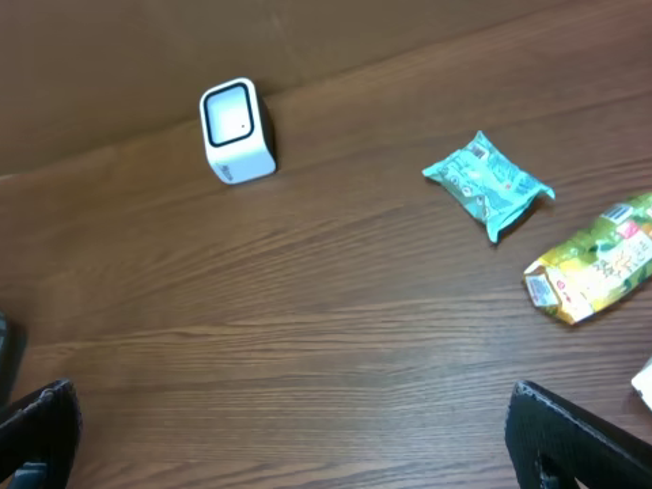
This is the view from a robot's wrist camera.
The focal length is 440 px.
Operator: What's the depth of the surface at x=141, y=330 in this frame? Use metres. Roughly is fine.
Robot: The depth of the surface at x=141, y=330 is 0.60 metres.
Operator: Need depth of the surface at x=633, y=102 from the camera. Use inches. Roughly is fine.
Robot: The distance from the camera to the surface at x=633, y=102 is 20 inches.
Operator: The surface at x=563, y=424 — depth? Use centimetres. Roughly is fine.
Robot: The distance from the camera to the surface at x=563, y=424 is 8 centimetres.
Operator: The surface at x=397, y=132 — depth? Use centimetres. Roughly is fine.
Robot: Looking through the camera, the surface at x=397, y=132 is about 60 centimetres away.
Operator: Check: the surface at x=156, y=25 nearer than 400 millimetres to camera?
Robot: No.
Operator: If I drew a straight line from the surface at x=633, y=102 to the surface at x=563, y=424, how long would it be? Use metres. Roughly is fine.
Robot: Measured point to point, the surface at x=633, y=102 and the surface at x=563, y=424 are 0.56 metres apart.
